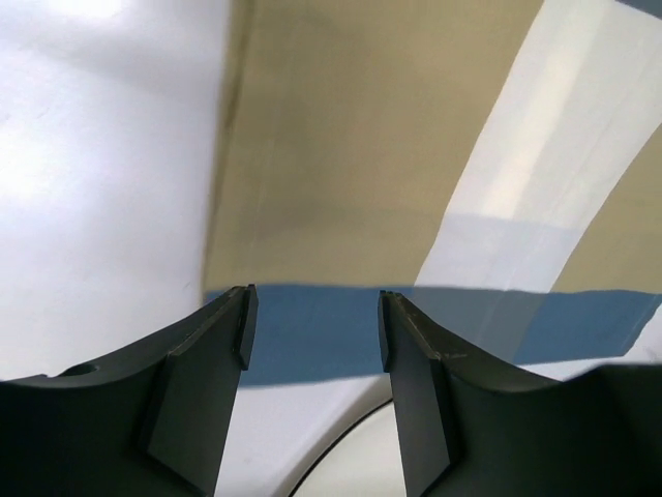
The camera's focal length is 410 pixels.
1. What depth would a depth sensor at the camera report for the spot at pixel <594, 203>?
In camera coordinates, the spot at pixel <594, 203> has a depth of 30 centimeters.
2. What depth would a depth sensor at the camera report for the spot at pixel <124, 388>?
In camera coordinates, the spot at pixel <124, 388> has a depth of 6 centimeters.
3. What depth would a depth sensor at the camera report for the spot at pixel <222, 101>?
In camera coordinates, the spot at pixel <222, 101> has a depth of 18 centimeters.
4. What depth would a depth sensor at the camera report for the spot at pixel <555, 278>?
In camera coordinates, the spot at pixel <555, 278> has a depth of 34 centimeters.
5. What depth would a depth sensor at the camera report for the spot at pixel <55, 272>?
In camera coordinates, the spot at pixel <55, 272> has a depth of 20 centimeters.
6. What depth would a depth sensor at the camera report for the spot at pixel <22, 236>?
In camera coordinates, the spot at pixel <22, 236> has a depth of 19 centimeters.
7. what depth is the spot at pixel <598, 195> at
In camera coordinates, the spot at pixel <598, 195> has a depth of 30 centimeters.
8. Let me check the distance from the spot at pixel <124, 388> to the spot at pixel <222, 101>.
The vector from the spot at pixel <124, 388> to the spot at pixel <222, 101> has a length of 15 centimeters.
